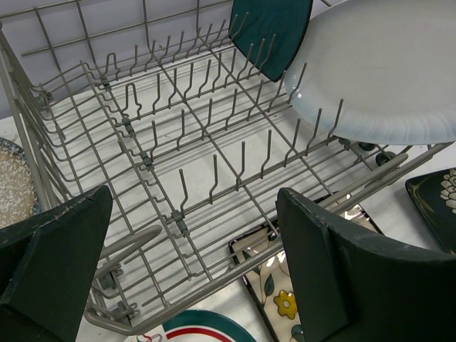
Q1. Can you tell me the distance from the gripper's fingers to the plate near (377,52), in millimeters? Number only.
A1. 378

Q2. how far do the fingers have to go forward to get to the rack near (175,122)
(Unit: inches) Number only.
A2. 12.2

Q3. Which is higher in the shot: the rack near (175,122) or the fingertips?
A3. the rack near (175,122)

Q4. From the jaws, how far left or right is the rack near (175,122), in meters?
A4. 0.046 left

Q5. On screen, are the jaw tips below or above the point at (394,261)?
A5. above

